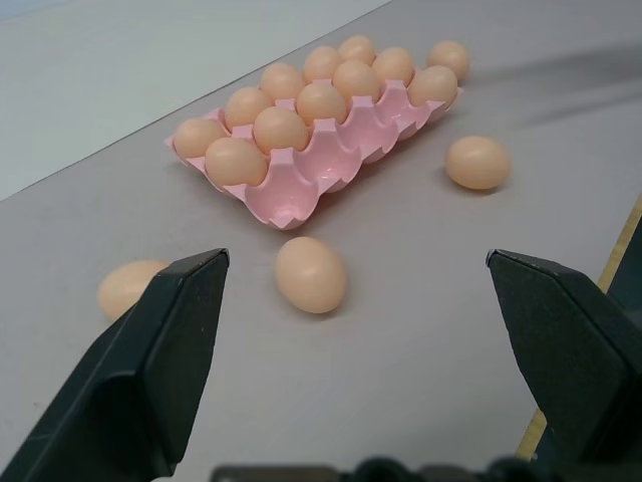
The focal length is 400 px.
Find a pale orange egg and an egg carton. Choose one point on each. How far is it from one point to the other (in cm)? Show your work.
Pale orange egg: at (319, 100), depth ≈ 30.3 cm
Egg carton: at (284, 200), depth ≈ 27.4 cm
Offset in the image plane ≈ 8.3 cm
Depth offset = 30.3 − 27.4 = 2.9 cm
Total distance = √(offset in the image plane² + depth offset²) = √(8.3² + 2.9²) = 8.8 cm
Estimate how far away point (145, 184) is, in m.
0.310
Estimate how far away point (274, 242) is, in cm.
26.6
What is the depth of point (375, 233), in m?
0.268
